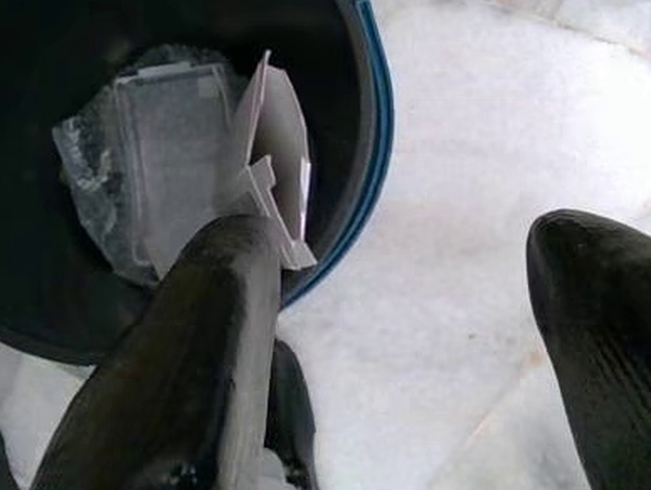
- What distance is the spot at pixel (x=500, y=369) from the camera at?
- about 65.7 cm
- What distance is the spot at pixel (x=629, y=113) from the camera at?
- about 67.0 cm
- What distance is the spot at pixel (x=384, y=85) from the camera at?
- about 40.6 cm
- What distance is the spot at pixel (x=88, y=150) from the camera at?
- about 59.8 cm
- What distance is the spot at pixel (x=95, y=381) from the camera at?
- about 6.4 cm
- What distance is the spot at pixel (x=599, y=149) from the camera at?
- about 66.9 cm
